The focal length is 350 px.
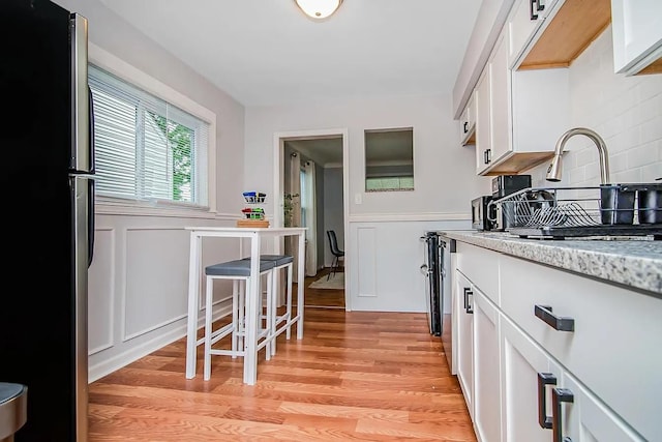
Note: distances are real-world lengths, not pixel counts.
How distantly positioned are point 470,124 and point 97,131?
9.11 feet

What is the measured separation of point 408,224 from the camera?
3.70 metres

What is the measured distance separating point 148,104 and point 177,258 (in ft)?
3.88

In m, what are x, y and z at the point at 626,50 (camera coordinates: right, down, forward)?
(0.76, -0.44, 0.90)

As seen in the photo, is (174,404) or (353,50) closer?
(174,404)

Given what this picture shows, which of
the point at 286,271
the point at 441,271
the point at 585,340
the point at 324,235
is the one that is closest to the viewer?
the point at 585,340

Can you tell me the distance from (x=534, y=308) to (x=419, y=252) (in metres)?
2.97

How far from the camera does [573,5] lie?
1.36m

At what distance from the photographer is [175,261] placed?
2.78 meters

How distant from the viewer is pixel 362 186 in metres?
3.79

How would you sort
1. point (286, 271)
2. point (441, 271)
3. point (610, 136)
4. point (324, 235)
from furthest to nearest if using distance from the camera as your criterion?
point (324, 235)
point (286, 271)
point (441, 271)
point (610, 136)

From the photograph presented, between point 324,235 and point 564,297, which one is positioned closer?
point 564,297

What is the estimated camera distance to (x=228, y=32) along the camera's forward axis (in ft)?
8.14

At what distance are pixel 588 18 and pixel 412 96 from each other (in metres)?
2.30

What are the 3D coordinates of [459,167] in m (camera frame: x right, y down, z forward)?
(1.32, -0.55, 3.60)

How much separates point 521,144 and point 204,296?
267cm

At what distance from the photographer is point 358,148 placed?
150 inches

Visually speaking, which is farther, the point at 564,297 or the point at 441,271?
the point at 441,271

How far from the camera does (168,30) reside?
2455 millimetres

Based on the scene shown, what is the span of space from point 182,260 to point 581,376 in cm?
282

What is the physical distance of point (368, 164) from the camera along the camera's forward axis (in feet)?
23.5

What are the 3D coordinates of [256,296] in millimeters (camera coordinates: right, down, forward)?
(-436, 439, 2039)

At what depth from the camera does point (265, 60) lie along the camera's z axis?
2.92 m
